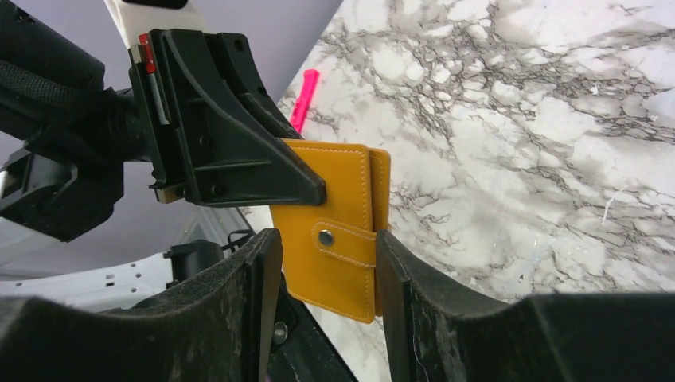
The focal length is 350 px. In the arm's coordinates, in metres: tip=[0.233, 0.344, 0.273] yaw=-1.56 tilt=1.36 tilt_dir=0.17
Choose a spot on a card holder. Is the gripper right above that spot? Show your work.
Card holder: pixel (329, 230)
Where the gripper would land: (493, 299)
Offset right in the image ≈ -0.024 m
Offset up in the image ≈ 0.016 m
Image right, in the arm's axes = (cos(yaw), sin(yaw)) = (cos(-1.56), sin(-1.56)) = (0.011, -1.000)
Image up, in the arm's axes = (-sin(yaw), cos(yaw)) = (1.000, 0.011)
Move = offset right × image right + offset up × image up = -0.024 × (0.011, -1.000) + 0.016 × (1.000, 0.011) = (0.016, 0.024) m
Target = tip + move = (0.233, 0.344) + (0.016, 0.024) = (0.249, 0.368) m
Distance to move = √(0.016² + 0.024²) = 0.029 m
Lined up (within 0.02 m)? 0.029 ≥ 0.02, so no
